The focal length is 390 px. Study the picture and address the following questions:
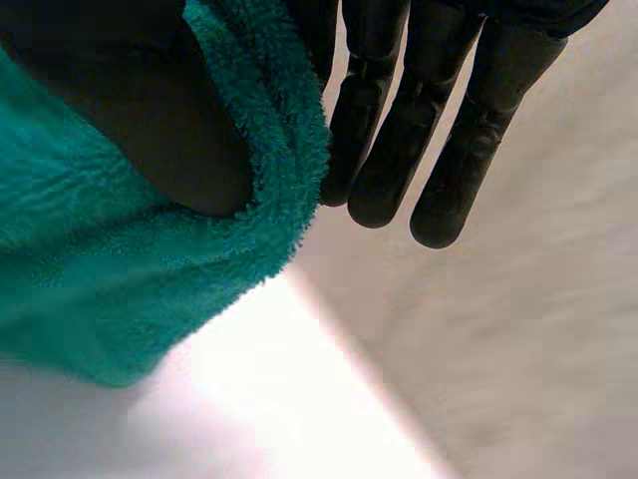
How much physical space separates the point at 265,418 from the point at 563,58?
55.9 centimetres

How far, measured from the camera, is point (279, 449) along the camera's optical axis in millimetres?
306

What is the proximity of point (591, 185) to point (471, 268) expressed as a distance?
0.169 metres

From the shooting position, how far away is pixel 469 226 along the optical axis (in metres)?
0.530

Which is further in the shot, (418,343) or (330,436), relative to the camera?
(418,343)

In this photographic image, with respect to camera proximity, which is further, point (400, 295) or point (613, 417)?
point (400, 295)

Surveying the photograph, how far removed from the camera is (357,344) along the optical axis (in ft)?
1.911

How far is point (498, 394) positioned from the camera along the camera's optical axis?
46.7 centimetres

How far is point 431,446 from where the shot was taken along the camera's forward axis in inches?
19.09

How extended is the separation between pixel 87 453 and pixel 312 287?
0.452m

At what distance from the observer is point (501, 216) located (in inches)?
20.01

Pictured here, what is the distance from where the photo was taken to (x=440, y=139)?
57.5 centimetres

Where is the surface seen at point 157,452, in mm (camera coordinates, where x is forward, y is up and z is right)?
(238, -132, -97)

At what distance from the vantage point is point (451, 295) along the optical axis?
0.524 m

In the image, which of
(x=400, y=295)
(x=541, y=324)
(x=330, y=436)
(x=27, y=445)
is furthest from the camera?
(x=400, y=295)

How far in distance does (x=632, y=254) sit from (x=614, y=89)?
0.201 meters

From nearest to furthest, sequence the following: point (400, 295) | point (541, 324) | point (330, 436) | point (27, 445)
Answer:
1. point (27, 445)
2. point (330, 436)
3. point (541, 324)
4. point (400, 295)

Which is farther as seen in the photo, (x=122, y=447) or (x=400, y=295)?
(x=400, y=295)

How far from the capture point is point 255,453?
28.7 centimetres

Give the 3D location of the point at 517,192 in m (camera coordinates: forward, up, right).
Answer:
(0.503, 0.057, 0.261)

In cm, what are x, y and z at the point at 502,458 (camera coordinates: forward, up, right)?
(45.1, -25.8, 21.7)

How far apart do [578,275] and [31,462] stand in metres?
0.515

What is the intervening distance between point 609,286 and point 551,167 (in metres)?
0.156
